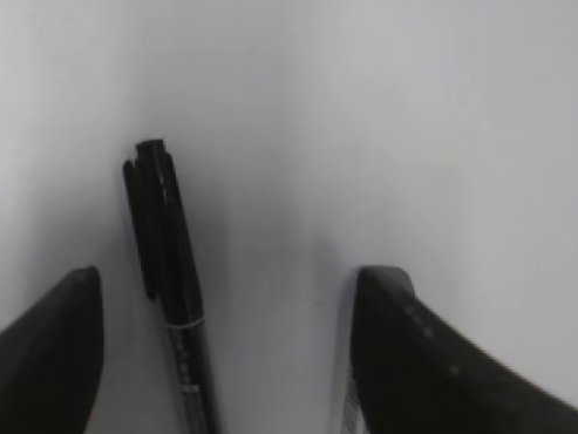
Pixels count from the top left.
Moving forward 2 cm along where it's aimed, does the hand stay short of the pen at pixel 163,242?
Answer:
yep
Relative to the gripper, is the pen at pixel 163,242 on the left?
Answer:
yep
